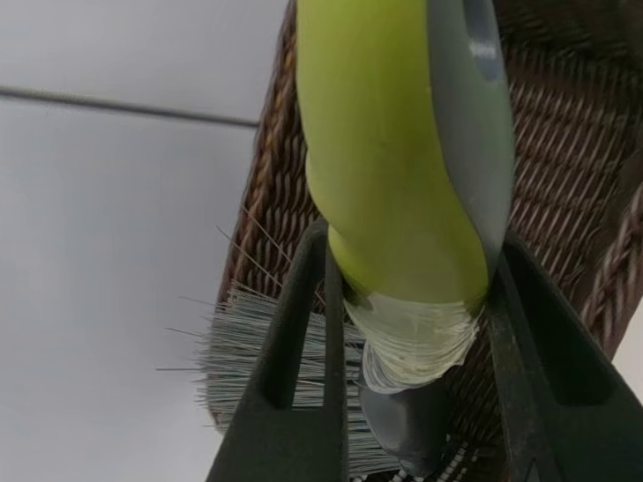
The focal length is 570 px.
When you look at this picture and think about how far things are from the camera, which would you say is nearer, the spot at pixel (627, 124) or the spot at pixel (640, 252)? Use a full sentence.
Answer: Of the spot at pixel (627, 124) and the spot at pixel (640, 252), the camera is closer to the spot at pixel (640, 252).
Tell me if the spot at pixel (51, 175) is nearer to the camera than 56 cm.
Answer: yes
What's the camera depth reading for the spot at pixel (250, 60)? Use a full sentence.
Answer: The distance between the lens and the spot at pixel (250, 60) is 28.6 cm.
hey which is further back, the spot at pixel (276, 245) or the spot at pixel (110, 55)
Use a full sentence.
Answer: Looking at the spot at pixel (276, 245) and the spot at pixel (110, 55), the one further back is the spot at pixel (276, 245).
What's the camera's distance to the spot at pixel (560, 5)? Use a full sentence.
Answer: The spot at pixel (560, 5) is at a depth of 24.2 cm.
